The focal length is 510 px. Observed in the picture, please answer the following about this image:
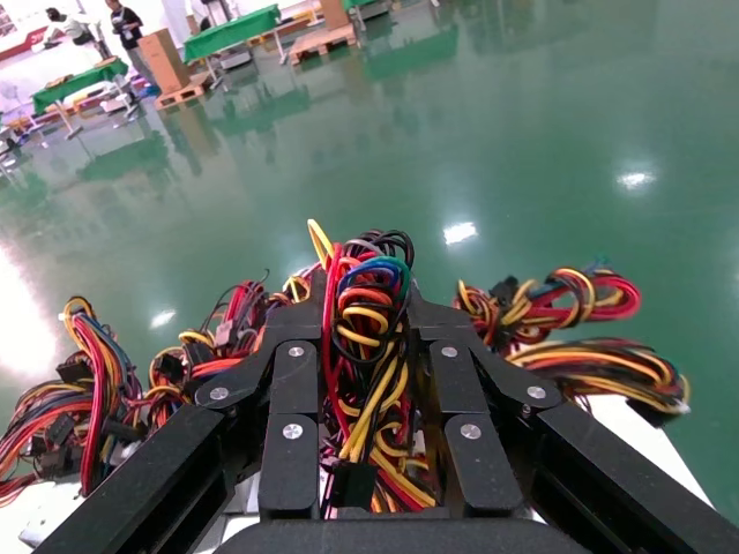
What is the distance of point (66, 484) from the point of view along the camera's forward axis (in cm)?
40.3

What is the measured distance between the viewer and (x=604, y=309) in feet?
1.138

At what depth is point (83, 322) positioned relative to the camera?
0.366 m

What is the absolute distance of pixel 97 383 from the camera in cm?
36.1

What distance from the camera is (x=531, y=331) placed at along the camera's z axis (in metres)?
0.358

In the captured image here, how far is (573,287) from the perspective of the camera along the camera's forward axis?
344mm

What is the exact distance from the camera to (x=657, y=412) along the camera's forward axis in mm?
291

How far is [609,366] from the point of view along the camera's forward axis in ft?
0.950

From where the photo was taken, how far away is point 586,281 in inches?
13.40
